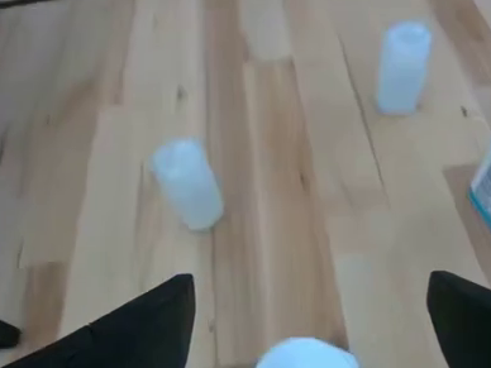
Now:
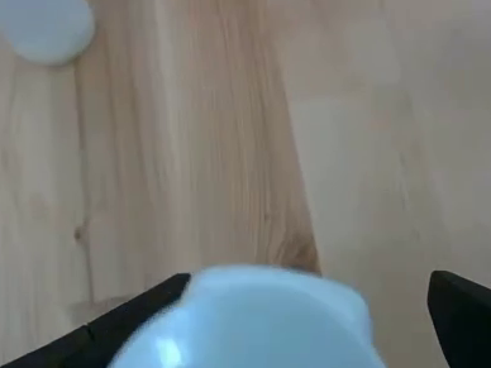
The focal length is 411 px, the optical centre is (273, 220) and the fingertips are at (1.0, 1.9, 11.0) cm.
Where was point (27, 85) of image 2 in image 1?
[184, 241]
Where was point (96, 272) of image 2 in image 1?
[220, 350]
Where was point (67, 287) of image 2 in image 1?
[202, 359]
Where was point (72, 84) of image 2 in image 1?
[210, 242]
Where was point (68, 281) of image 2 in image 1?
[203, 355]
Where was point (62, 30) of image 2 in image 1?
[208, 212]
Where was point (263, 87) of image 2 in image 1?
[320, 246]
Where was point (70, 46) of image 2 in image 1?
[210, 221]
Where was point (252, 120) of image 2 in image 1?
[313, 264]
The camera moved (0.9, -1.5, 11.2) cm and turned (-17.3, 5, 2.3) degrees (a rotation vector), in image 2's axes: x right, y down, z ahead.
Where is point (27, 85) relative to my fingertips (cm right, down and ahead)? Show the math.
In image 1: (184, 241)
Lens distortion: small
With the camera's turn undone = (184, 241) rotated by (17.3, -5, -2.3) degrees = (140, 118)
Parallax in x = 140 − 27 = 113 px
Pixels from centre = 140 − 273 = -133 px
Depth = (focal length × move right − pixels from centre × move ahead) ÷ parallax = (411 × 0.9 − (-133) × 11.2) ÷ 113 = (369.9 − (-1489.6)) ÷ 113 = 1859.5 ÷ 113 = 16.5 cm
Right of the camera = (x − centre x) × depth ÷ focal length = (27 − 273) × 16.5 ÷ 411 = -9.9 cm
Down from the camera = (y − centre y) × depth ÷ focal length = (85 − 220) × 16.5 ÷ 411 = -5.4 cm
From the fingertips = (right, down, depth) − fingertips = (-9.9, -5.4, 16.5) − (1.0, 1.9, 11.0) = (-10.9, -7.3, 5.5) cm
Would the fingertips close on that exact spot? no
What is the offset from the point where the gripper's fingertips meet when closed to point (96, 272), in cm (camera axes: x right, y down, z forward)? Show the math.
In image 1: (220, 350)
Lens distortion: small
With the camera's turn undone = (220, 350) rotated by (17.3, -5, -2.3) degrees = (189, 225)
Parallax in x = 189 − 96 = 93 px
Pixels from centre = 189 − 273 = -84 px
Depth = (focal length × move right − pixels from centre × move ahead) ÷ parallax = (411 × 0.9 − (-84) × 11.2) ÷ 93 = (369.9 − (-940.8)) ÷ 93 = 1310.7 ÷ 93 = 14.1 cm
Right of the camera = (x − centre x) × depth ÷ focal length = (96 − 273) × 14.1 ÷ 411 = -6.1 cm
Down from the camera = (y − centre y) × depth ÷ focal length = (272 − 220) × 14.1 ÷ 411 = 1.8 cm
From the fingertips = (right, down, depth) − fingertips = (-6.1, 1.8, 14.1) − (1.0, 1.9, 11.0) = (-7.1, -0.1, 3.1) cm
Would the fingertips close on that exact spot? no
